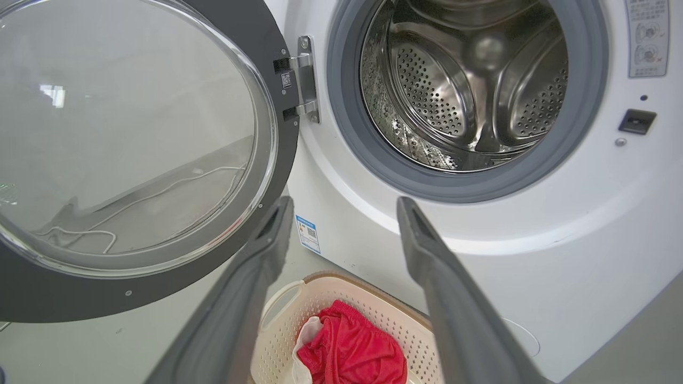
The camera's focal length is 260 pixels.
hinge pixel: column 303, row 80
